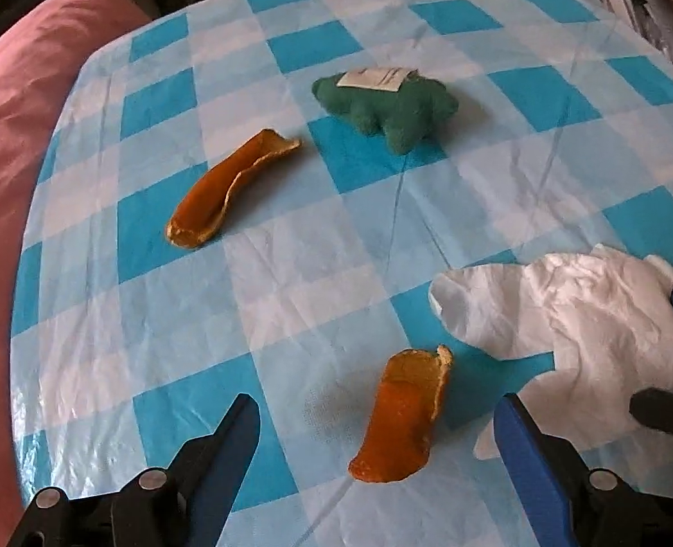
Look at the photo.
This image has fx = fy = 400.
* **camera depth of point x=227, y=104:** 216 millimetres.
* **depth at point x=277, y=139:** 185 millimetres.
* **camera-to-point x=638, y=96 distance:** 188 millimetres.
* **distant one of point x=619, y=85, point x=531, y=321:** Point x=619, y=85.
* **which nearer point x=105, y=90 or point x=304, y=287:** Point x=304, y=287.
* **point x=304, y=287 distance from point x=105, y=90:** 250 millimetres.
